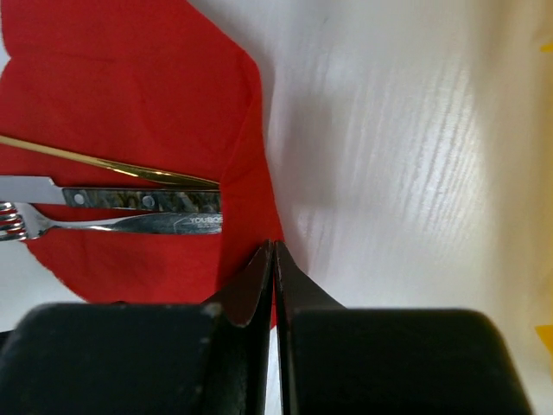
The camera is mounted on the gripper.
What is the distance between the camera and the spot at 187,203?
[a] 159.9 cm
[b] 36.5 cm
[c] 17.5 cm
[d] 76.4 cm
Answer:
[c]
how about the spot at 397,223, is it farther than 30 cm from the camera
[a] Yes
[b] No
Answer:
[b]
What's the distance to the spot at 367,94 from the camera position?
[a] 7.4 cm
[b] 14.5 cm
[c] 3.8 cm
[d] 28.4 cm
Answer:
[b]
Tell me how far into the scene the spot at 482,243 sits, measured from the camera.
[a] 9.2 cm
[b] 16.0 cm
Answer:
[b]
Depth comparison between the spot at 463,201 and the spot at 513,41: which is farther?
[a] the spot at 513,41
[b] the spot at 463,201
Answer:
[b]
